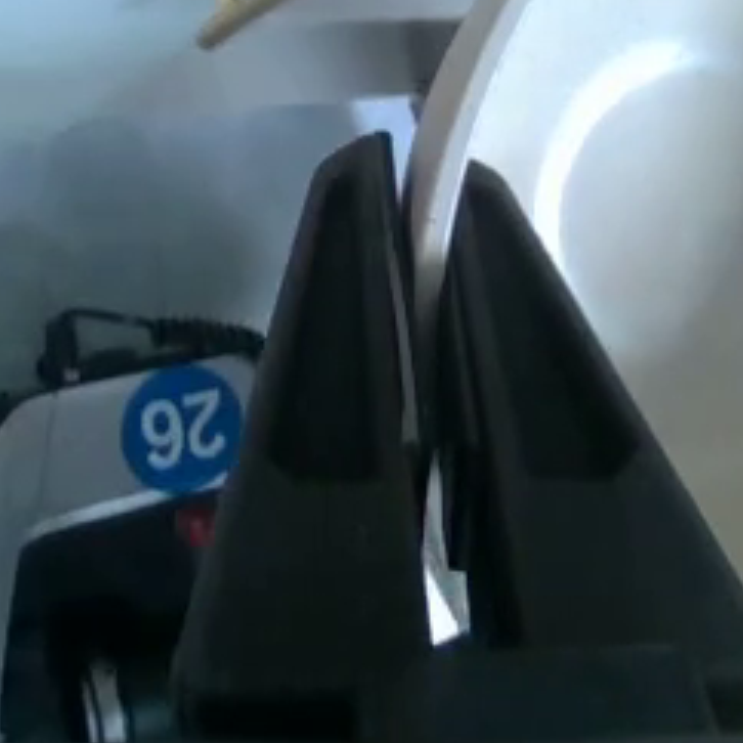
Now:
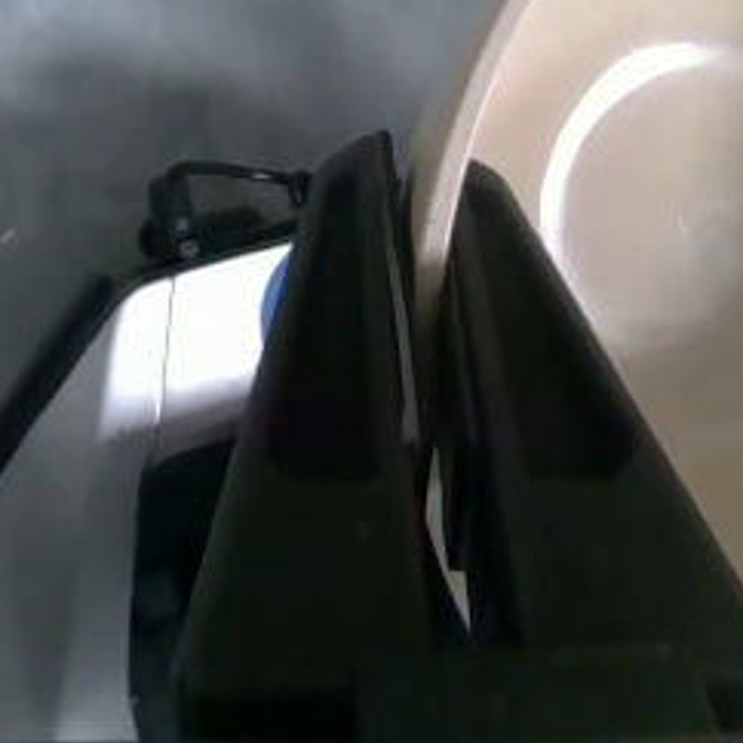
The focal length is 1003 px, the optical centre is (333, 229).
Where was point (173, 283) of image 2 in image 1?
[57, 399]
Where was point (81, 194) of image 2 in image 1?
out of view
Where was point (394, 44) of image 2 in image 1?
[262, 221]
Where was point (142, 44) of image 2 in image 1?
[54, 215]
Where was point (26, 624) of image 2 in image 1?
out of view
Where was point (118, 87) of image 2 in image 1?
[32, 248]
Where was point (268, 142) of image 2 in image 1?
[154, 297]
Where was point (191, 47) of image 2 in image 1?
[94, 218]
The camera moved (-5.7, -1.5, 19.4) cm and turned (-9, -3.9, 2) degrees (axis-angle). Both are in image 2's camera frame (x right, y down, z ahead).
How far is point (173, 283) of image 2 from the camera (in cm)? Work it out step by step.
In image 1: (57, 399)
Lens distortion: small
Without the rotation = (57, 399) rotated by (9, 3.9, -2) degrees = (136, 246)
Shift in x = 136 - 173 = -37 px
Pixels from centre = 136 - 333 = -197 px
Depth = (focal length · move right - pixels from centre · move ahead) / shift = (1003 · (-5.7) - (-197) · 19.4) / (-37) = (-5717.1 - (-3821.8)) / (-37) = -1895.3 / (-37) = 51.2 cm
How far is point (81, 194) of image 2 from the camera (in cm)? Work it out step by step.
In image 1: out of view, so can't triangulate
Depth by eye ≈ 74.1 cm
